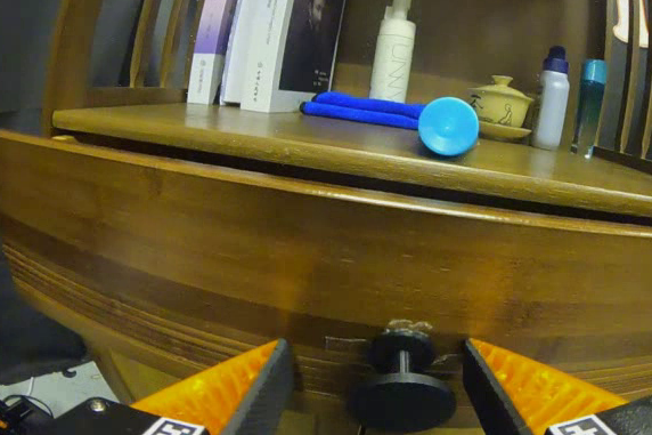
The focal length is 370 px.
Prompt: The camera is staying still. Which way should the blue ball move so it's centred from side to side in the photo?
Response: Left.

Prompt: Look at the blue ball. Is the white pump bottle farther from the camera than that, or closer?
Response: Farther.

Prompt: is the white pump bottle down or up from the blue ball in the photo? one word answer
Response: Up.

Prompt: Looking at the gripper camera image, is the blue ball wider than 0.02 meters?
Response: Yes.

